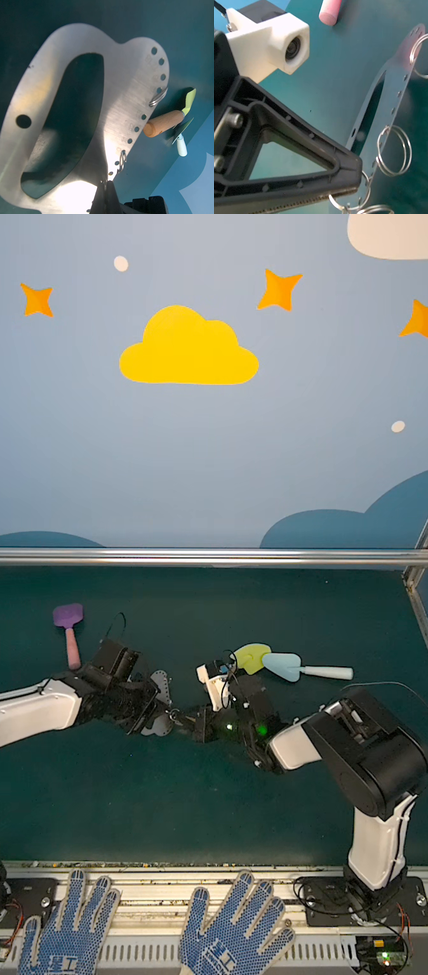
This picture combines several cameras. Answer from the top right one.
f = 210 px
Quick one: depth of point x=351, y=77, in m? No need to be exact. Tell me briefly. I'd estimate 0.23 meters.
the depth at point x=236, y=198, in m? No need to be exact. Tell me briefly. 0.08 meters or so.
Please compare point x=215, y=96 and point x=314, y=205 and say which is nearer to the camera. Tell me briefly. Point x=215, y=96 is closest.
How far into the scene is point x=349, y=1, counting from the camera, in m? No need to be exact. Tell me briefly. Roughly 0.30 meters from the viewpoint.
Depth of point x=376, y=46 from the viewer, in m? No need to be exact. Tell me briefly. It's about 0.21 meters away.
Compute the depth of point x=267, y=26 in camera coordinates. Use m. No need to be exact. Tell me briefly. It's 0.14 meters away.
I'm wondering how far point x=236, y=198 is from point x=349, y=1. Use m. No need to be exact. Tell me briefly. It's about 0.29 meters.
